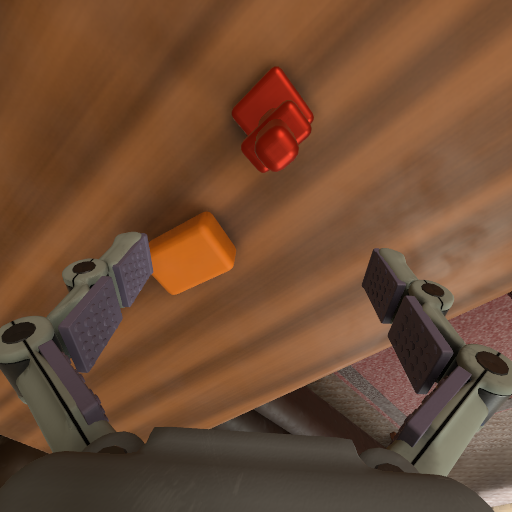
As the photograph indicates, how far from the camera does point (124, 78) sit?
0.491 ft

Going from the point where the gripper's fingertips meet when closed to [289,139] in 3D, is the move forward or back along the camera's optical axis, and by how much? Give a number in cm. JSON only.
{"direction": "back", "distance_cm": 5.8}

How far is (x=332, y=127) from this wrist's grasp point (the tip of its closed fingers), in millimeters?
87

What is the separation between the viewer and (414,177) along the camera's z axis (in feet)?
0.567

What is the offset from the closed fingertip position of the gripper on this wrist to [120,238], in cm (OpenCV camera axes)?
(-6.2, -0.9, -1.4)

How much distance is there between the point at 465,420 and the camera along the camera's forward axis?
72 mm

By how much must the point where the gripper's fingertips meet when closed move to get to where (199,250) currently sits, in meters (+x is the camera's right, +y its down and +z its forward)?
(-0.036, -0.005, 0.036)

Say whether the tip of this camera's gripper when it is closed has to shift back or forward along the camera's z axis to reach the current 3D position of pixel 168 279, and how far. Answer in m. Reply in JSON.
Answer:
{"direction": "forward", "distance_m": 0.049}

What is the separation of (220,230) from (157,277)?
0.052m

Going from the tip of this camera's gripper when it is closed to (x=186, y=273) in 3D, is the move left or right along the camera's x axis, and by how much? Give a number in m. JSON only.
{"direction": "left", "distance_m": 0.047}

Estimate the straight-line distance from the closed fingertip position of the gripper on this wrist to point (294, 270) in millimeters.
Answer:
79

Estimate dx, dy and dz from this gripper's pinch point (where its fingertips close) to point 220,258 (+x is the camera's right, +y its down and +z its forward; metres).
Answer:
(-0.024, 0.000, 0.039)

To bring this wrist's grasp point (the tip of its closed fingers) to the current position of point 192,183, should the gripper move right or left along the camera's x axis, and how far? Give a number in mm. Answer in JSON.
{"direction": "left", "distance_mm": 42}

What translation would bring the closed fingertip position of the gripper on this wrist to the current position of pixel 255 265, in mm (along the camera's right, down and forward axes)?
(-2, 6, 72)

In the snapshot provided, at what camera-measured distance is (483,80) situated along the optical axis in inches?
5.70

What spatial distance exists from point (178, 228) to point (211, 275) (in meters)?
0.037

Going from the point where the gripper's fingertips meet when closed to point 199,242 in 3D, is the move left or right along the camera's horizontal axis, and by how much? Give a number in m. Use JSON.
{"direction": "left", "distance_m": 0.036}

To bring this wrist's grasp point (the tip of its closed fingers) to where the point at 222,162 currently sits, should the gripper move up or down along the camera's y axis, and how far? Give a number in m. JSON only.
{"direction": "up", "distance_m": 0.058}

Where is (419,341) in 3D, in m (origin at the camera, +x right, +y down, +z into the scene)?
(0.055, 0.029, 0.095)

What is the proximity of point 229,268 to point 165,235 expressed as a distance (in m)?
0.048
